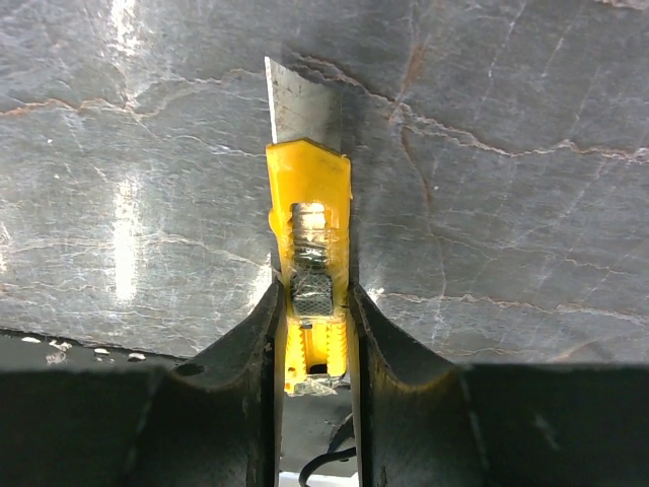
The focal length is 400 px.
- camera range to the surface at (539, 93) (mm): 102
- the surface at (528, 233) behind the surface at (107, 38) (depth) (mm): 43
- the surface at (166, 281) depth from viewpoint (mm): 147
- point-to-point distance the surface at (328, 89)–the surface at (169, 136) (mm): 45
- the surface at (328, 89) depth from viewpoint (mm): 100
